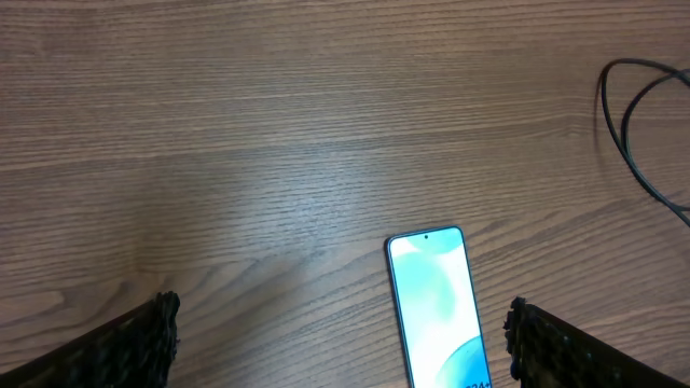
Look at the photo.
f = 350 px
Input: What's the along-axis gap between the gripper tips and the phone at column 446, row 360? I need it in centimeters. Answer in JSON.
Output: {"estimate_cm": 13.9}
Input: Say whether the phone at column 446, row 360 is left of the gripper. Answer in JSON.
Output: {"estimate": false}
